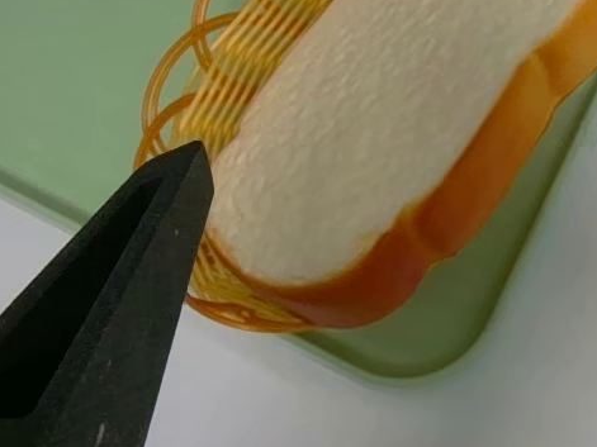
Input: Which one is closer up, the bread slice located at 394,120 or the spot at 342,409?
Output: the bread slice located at 394,120
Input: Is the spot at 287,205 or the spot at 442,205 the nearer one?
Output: the spot at 442,205
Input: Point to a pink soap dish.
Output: I don't see any pink soap dish in this image.
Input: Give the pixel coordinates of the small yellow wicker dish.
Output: 227,58
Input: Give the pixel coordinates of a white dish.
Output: I don't see any white dish in this image.
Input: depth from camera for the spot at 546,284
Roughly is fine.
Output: 28 cm
